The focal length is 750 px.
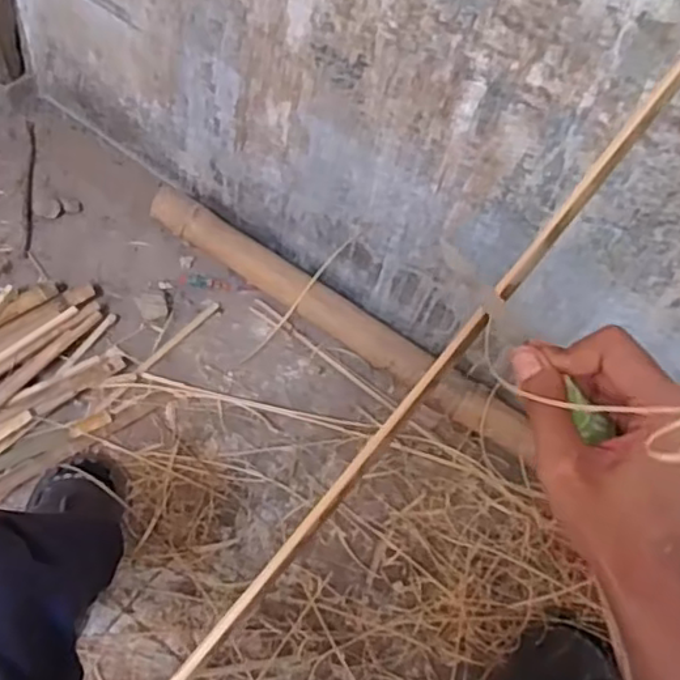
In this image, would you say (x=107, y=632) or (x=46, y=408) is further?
(x=46, y=408)

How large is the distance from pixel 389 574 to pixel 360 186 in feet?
1.822

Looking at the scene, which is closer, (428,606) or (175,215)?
(428,606)

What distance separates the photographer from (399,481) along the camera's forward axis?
1131mm

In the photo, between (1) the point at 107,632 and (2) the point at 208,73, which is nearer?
(1) the point at 107,632

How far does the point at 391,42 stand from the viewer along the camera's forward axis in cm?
89.3

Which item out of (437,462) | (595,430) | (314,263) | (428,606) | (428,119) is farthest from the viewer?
(314,263)

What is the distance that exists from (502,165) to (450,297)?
25.5 cm

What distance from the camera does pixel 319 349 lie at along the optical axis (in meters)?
1.236

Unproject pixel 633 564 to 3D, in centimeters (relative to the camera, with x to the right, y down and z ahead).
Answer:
(14.2, 11.1, 38.4)

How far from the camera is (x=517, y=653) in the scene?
3.278 feet

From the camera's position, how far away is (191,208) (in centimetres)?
127.1

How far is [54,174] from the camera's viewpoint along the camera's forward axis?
135.8cm

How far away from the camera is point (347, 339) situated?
123.9 centimetres

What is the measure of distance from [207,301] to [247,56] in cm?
40.4

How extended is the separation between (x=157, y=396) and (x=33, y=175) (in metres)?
0.528

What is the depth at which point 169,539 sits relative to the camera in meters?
1.029

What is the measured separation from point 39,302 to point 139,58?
1.393 ft

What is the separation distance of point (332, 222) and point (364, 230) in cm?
5.9

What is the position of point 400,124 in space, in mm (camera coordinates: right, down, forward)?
(71, -269, 966)

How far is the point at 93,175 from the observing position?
136.7 cm

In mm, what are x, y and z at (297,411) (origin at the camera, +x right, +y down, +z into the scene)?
(-71, 114, 1182)

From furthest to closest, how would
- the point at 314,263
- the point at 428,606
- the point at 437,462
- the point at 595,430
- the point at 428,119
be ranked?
1. the point at 314,263
2. the point at 437,462
3. the point at 428,606
4. the point at 428,119
5. the point at 595,430
